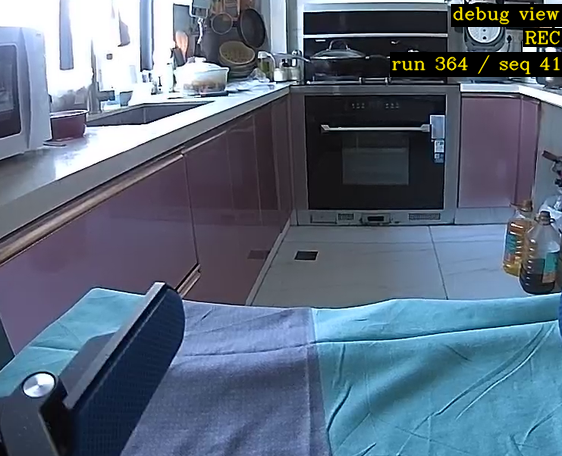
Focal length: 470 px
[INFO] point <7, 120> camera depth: 0.75 metres.
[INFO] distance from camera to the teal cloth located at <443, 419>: 0.30 metres.
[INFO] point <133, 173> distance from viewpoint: 0.90 metres.
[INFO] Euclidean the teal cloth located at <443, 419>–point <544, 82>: 2.12 metres.
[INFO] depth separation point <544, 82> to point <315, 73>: 0.64 metres.
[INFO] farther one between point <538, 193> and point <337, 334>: Point <538, 193>.
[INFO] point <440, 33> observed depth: 2.46 metres.
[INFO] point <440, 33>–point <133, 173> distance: 2.23 metres.
